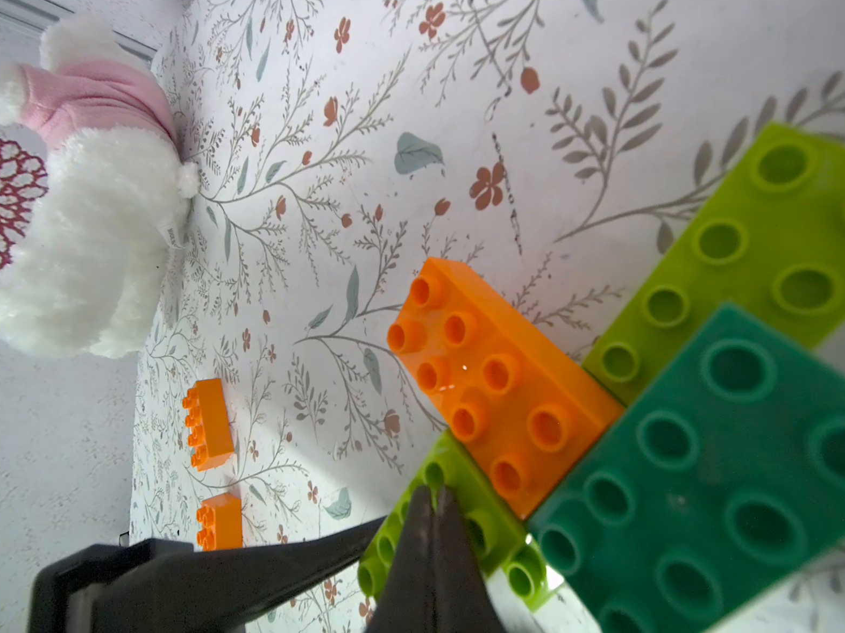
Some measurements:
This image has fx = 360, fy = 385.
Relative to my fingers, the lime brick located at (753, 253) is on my right.
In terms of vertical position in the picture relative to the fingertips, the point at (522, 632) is further down.
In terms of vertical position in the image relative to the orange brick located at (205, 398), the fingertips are further down.
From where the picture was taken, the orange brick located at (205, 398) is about 31 cm away.
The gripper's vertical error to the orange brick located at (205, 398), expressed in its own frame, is 12 cm down.
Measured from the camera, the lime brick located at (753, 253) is 6 cm away.
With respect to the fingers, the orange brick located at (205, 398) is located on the left.
